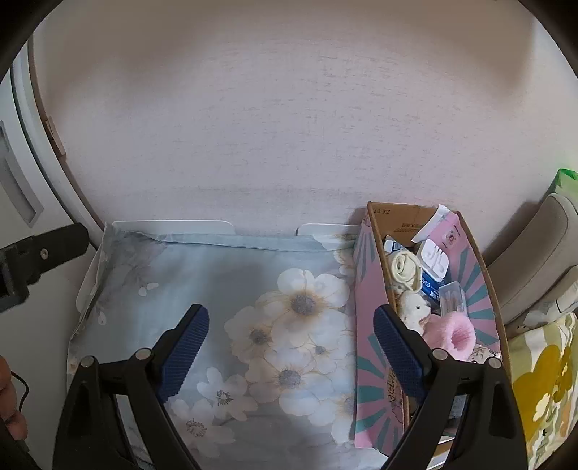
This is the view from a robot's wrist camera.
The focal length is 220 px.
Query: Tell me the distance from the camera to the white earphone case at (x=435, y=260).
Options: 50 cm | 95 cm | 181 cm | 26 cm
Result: 26 cm
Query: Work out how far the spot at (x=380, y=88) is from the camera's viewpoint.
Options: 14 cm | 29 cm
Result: 14 cm
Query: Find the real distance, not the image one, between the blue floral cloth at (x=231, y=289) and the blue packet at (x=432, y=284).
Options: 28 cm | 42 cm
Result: 28 cm
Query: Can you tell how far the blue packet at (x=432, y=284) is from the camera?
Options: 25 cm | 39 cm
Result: 25 cm
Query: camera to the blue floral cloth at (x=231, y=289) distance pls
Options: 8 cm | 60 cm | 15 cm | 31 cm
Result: 31 cm
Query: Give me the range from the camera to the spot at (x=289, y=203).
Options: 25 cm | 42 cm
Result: 25 cm
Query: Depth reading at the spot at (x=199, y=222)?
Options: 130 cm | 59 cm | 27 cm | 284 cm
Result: 27 cm
